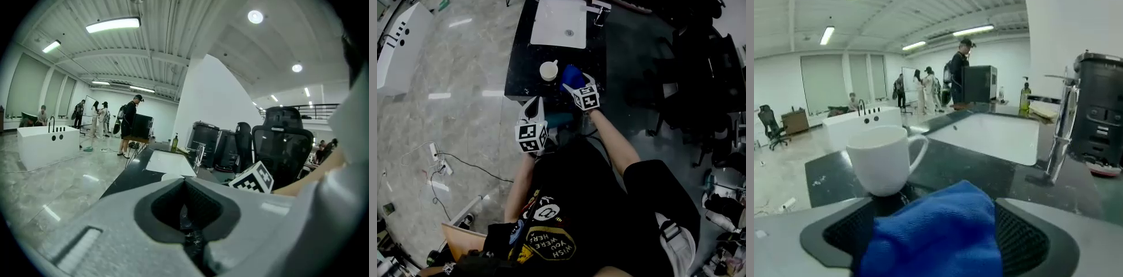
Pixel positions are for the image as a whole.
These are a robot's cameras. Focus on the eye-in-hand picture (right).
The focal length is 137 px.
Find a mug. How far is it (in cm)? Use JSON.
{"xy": [880, 159], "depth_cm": 15.1}
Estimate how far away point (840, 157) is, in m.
0.291
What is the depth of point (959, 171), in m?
0.229
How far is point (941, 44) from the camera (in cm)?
456.5
